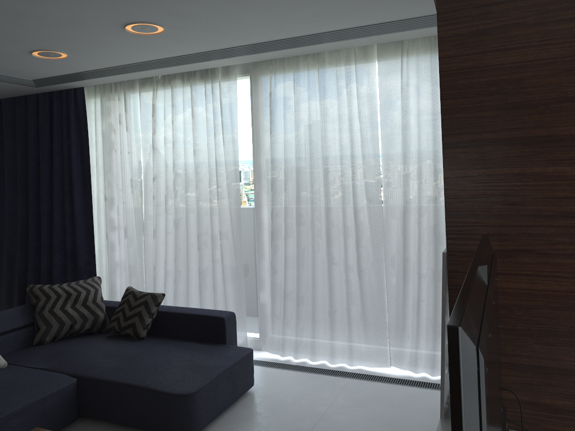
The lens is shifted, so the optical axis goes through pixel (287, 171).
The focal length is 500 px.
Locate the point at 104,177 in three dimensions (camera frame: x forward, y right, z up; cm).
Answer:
(504, -186, -6)

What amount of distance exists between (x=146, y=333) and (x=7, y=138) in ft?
10.2

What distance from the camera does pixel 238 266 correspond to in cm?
446

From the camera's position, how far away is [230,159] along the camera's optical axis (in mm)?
4512

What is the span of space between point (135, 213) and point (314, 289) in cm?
200

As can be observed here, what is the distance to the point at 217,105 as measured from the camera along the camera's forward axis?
4.52 metres

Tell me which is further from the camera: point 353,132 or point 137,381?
point 353,132

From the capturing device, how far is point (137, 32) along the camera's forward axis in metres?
3.31

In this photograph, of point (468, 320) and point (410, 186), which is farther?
point (410, 186)

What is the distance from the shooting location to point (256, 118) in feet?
14.2

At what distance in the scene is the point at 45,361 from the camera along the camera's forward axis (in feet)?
11.6

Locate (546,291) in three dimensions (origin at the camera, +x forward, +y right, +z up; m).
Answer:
(1.92, 1.00, -0.47)

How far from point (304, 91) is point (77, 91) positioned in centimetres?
253

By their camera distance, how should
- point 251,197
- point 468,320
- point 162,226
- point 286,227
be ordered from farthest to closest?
point 162,226 → point 251,197 → point 286,227 → point 468,320

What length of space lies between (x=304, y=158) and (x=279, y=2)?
5.16 feet

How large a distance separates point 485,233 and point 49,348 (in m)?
3.29

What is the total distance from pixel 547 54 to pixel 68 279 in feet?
16.2

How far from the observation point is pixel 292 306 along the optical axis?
4.23 meters

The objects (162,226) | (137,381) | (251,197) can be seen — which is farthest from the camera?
(162,226)

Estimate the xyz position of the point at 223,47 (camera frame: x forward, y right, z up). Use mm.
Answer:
(3790, -491, 943)

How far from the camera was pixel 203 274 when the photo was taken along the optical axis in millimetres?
4596

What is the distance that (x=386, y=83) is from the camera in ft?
12.7

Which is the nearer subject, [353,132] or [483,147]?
[483,147]
